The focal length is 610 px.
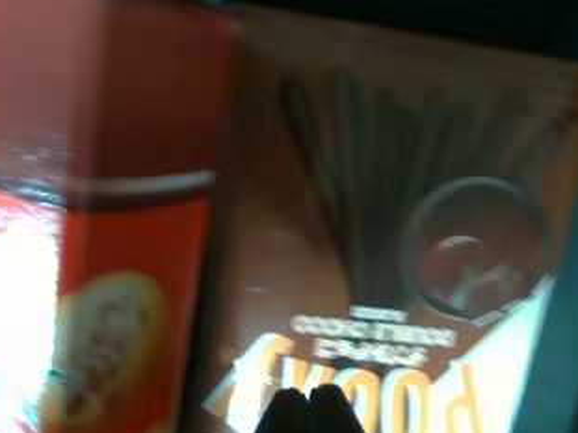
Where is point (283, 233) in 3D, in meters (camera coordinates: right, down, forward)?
(-0.001, 0.003, 0.121)

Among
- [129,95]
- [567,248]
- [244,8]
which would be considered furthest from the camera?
[567,248]

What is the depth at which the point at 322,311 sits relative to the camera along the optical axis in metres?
0.12

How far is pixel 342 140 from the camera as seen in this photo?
0.387ft

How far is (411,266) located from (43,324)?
7.9 centimetres

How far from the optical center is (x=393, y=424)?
0.13 metres

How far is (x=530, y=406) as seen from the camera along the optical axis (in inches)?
6.23

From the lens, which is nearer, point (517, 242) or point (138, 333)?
point (138, 333)

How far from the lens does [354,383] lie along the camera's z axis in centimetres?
12.9

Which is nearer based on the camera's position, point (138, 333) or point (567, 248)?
point (138, 333)

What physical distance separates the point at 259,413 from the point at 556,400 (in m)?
0.08

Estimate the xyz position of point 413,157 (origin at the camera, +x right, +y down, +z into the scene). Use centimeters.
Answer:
(2.5, -1.2, 11.9)

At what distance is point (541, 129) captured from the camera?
0.12m

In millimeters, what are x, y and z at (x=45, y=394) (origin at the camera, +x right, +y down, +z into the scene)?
(-26, 19, 66)

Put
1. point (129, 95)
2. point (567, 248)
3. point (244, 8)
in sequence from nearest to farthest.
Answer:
point (129, 95) → point (244, 8) → point (567, 248)

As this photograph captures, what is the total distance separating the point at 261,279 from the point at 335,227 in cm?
1.8

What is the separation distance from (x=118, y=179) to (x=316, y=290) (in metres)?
0.07

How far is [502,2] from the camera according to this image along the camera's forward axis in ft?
0.45

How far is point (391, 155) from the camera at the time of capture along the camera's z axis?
0.391 ft

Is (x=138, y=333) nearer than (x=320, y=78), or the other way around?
(x=138, y=333)

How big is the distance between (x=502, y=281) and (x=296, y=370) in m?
0.05

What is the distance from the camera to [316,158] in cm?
11.8
